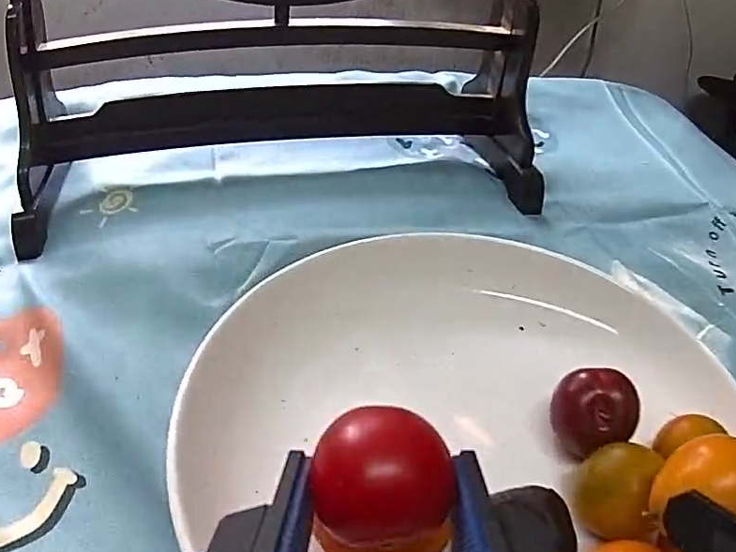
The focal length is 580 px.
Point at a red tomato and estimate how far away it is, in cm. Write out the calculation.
Pixel: (381, 467)
Endpoints: (310, 486), (450, 458)
Apparent size = √((450 - 310)² + (486 - 458)²) = 143 px
True size ≈ 2.8 cm
Distance = focal length × true size / apparent size = 580 × 2.8 / 143 = 11.4 cm
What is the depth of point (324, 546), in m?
0.157
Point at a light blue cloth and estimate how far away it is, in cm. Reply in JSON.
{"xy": [136, 322], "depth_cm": 26.8}
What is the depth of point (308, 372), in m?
0.253
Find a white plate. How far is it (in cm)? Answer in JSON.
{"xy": [464, 331], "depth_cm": 29.0}
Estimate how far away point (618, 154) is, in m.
0.473
